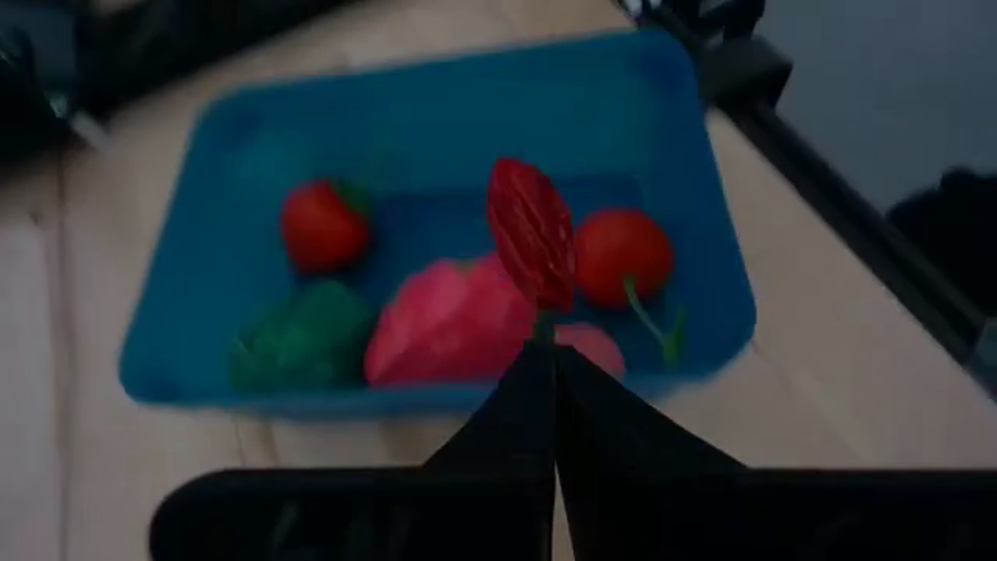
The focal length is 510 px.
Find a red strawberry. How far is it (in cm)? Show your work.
Pixel: (324, 229)
Edges: (309, 182), (338, 268)
Size in pixels = √((338 − 309)² + (268 − 182)²) = 91 px
Real size ≈ 3.9 cm
Depth = focal length × real size / size in pixels = 510 × 3.9 / 91 = 21.9 cm
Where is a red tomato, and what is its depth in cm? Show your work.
Pixel: (623, 256)
Edges: (624, 209), (624, 307)
Size in pixels = 307 − 209 = 98 px
Real size ≈ 3.9 cm
Depth = focal length × real size / size in pixels = 510 × 3.9 / 98 = 20.3 cm
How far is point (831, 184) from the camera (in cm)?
22.5
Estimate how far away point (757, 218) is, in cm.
22.8
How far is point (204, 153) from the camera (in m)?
0.192
